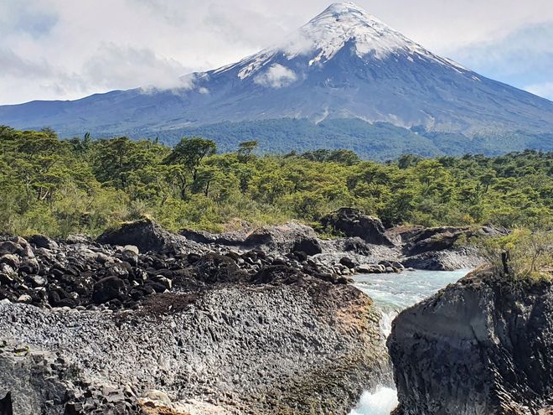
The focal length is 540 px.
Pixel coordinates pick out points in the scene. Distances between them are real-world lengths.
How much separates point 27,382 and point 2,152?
30984 millimetres

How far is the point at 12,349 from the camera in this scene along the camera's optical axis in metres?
8.77

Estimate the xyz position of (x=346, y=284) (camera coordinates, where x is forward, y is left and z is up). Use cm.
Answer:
(1704, -222, -244)

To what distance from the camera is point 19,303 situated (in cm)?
1275

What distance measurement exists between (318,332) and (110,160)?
30.3 m

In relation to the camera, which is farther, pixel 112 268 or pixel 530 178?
pixel 530 178

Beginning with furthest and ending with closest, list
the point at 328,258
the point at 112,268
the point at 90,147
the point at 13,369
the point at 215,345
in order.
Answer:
the point at 90,147
the point at 328,258
the point at 112,268
the point at 215,345
the point at 13,369

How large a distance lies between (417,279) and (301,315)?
10868 millimetres

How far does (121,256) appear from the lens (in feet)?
68.0

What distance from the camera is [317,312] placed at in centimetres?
1441

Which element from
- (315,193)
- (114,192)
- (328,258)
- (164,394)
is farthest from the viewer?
(315,193)

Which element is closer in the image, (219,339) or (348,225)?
(219,339)

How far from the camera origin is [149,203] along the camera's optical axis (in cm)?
3191

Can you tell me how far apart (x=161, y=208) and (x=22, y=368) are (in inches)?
896

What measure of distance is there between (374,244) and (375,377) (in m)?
20.2

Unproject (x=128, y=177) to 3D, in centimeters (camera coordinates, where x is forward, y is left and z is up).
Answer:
(3666, 1001, 204)

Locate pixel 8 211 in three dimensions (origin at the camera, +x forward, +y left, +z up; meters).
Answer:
(24.28, 11.97, -0.19)

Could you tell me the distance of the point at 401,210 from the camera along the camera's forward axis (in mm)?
38701

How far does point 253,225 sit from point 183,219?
406 centimetres

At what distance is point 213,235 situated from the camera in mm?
28732

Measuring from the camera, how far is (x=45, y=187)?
101 ft

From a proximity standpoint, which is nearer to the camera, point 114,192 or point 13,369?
point 13,369

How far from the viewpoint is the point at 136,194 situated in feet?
110
